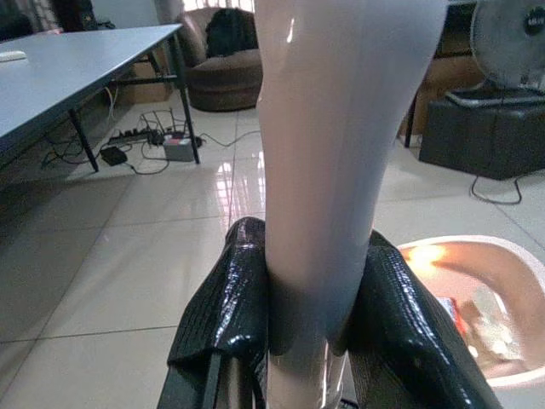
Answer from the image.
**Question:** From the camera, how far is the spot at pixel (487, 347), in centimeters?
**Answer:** around 48.5cm

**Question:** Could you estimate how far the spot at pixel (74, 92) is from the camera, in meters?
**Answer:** around 0.640m

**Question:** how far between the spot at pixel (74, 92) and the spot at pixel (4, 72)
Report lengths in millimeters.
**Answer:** around 337mm

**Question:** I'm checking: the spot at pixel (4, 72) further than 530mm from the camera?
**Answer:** yes

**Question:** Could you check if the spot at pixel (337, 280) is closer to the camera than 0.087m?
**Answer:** yes

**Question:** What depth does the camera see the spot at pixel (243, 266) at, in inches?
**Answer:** around 2.5in

